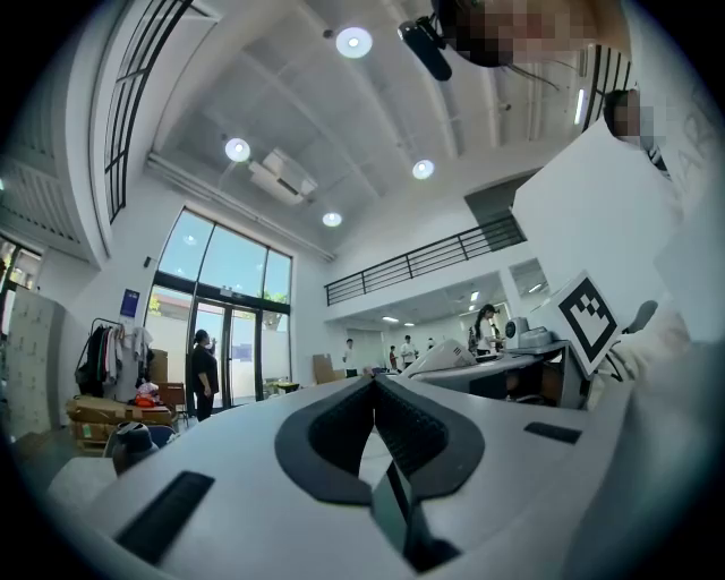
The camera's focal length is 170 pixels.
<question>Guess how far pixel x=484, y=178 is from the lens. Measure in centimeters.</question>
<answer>429.1 cm</answer>
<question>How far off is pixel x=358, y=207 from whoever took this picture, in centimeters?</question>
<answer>617.4 cm</answer>
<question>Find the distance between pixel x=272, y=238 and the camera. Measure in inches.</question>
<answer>186.7 in</answer>
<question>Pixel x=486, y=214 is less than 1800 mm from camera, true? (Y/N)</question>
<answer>N</answer>
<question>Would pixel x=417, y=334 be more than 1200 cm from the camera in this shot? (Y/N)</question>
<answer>N</answer>
